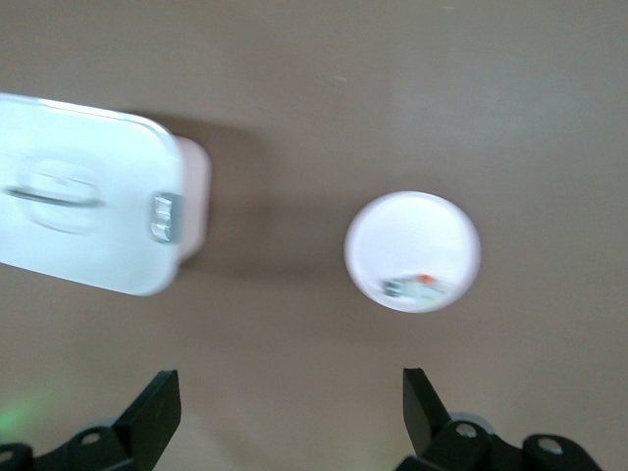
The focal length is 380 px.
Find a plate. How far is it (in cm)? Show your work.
Position in the image: (412, 231)
Edges: (344, 252), (480, 252)
Size in the image = 480 - 344 = 136 px
Physical size ≈ 20.1 cm
Depth = focal length × physical size / size in the image = 380 × 20.1 / 136 = 56.2 cm
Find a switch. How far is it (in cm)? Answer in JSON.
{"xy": [410, 287], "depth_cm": 56.3}
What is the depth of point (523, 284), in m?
0.560
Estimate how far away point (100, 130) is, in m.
0.472
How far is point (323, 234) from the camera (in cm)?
60.4
